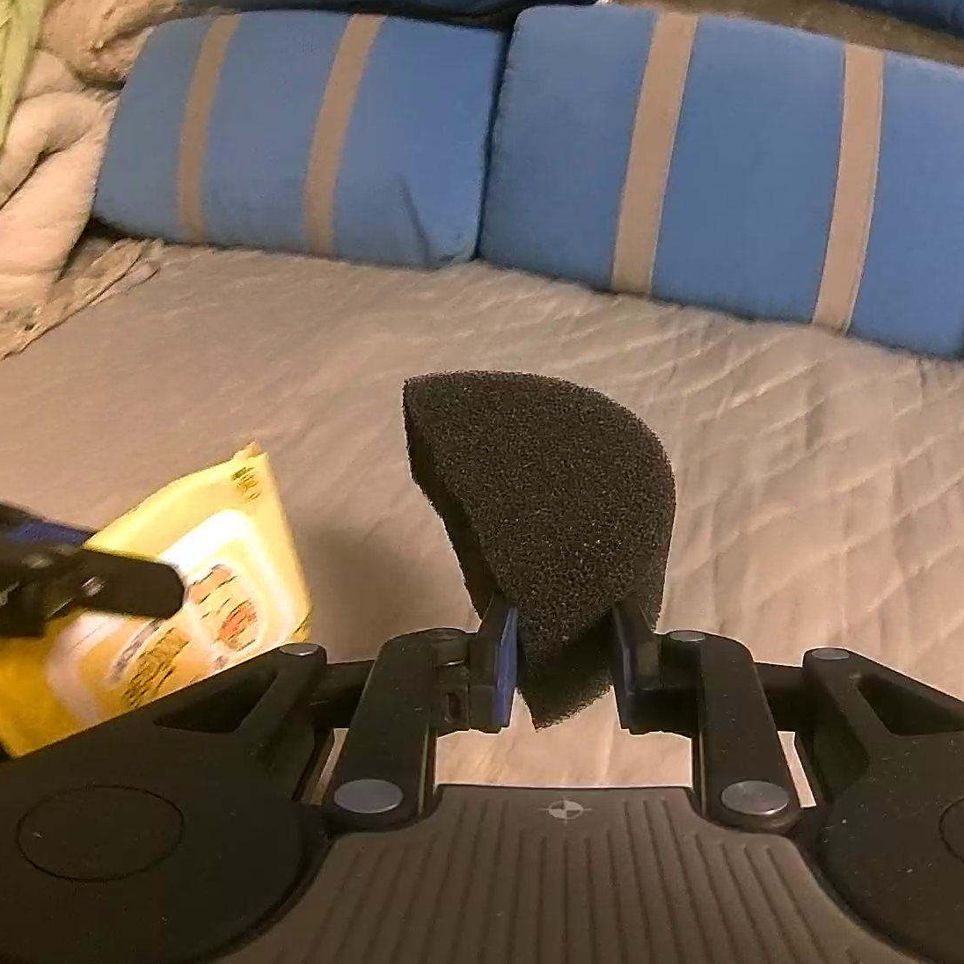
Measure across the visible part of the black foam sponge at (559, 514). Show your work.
Physical span ~ 6.0 cm
Edges: (459, 562), (670, 463)
Apparent span = sqrt((670 - 459)**2 + (562 - 463)**2) = 233 px
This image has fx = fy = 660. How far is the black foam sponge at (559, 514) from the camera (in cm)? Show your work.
Distance from the camera = focal length * physical span / apparent span = 660 * 6.0 / 233 = 17.0 cm
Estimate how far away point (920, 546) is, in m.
0.416
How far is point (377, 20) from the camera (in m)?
0.659
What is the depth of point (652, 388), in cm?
57.8
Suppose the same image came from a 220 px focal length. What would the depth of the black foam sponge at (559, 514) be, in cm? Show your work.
Distance from the camera = focal length * physical span / apparent span = 220 * 6.0 / 233 = 5.7 cm
